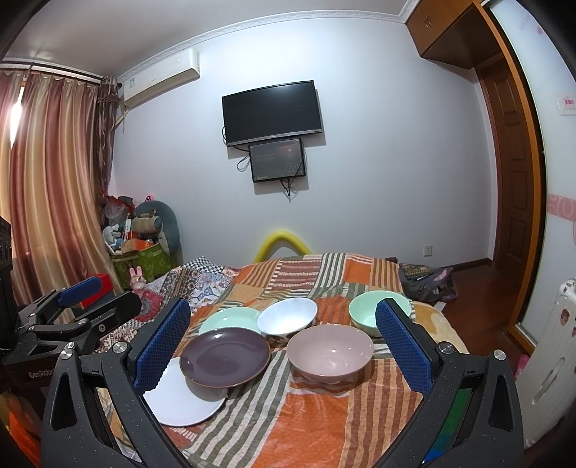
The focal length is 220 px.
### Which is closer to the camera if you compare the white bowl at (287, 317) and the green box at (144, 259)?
The white bowl

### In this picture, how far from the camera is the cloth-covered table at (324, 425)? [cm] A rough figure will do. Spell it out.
Twenty-four centimetres

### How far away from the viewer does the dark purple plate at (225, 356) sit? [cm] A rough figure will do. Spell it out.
Forty-two centimetres

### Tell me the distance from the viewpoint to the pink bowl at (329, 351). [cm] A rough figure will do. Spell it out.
Thirty-nine centimetres

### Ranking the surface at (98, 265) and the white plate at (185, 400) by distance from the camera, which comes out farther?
The surface at (98, 265)

